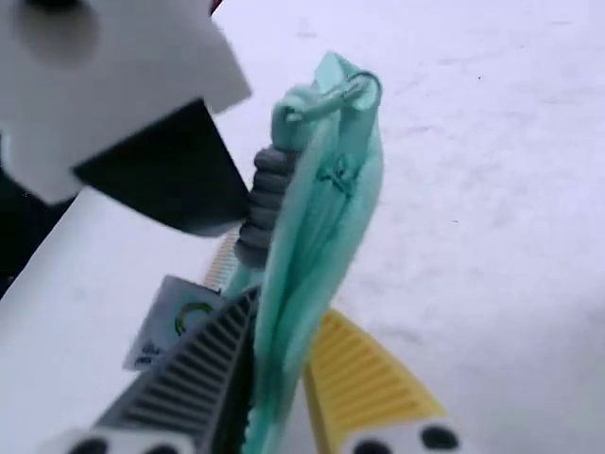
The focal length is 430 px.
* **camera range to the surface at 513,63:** 27.3 cm
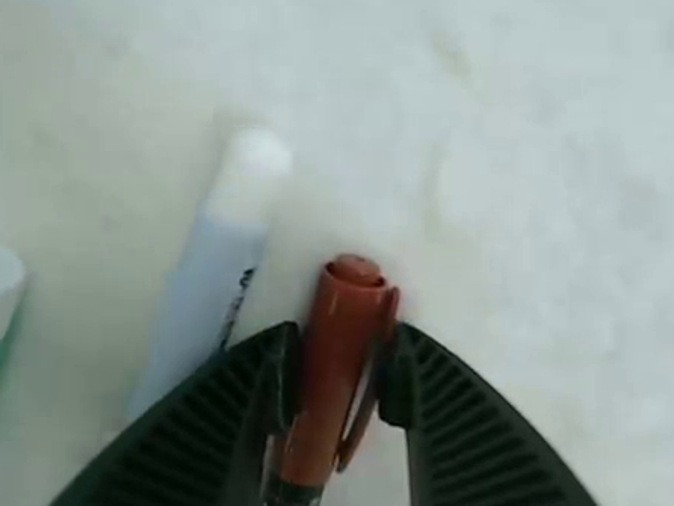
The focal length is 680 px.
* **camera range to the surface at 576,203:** 12.5 cm
